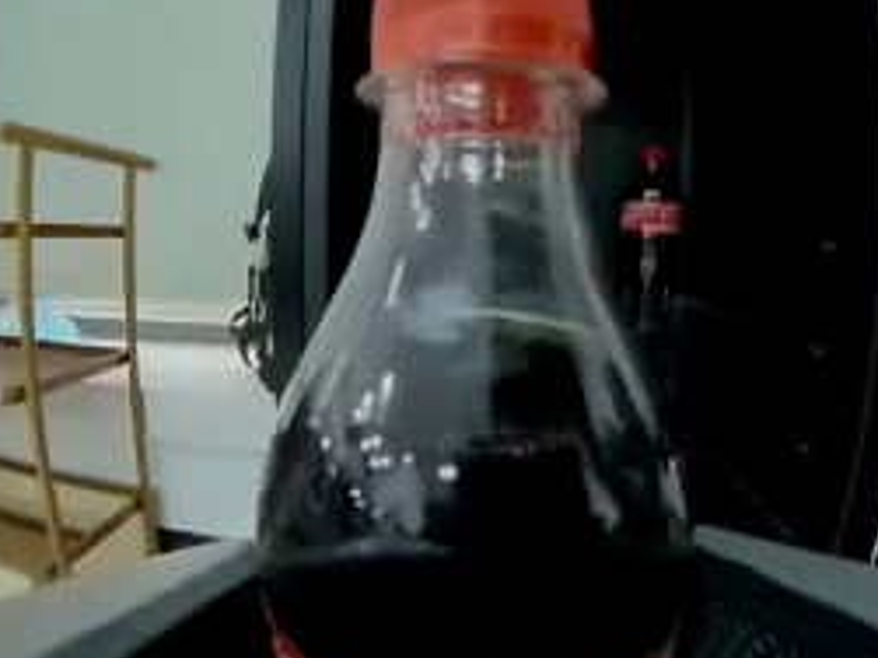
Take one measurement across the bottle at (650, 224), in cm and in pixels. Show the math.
True size ≈ 20.0 cm
Endpoints: (650, 145), (650, 334)
Size in pixels = 334 - 145 = 189 px
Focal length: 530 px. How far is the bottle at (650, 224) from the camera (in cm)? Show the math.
Depth = focal length · true size / size in pixels = 530 · 20.0 / 189 = 56.1 cm
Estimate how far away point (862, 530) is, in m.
0.26
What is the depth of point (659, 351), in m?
0.56
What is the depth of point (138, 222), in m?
1.00
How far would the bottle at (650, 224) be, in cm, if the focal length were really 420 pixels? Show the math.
Depth = focal length · true size / size in pixels = 420 · 20.0 / 189 = 44.4 cm
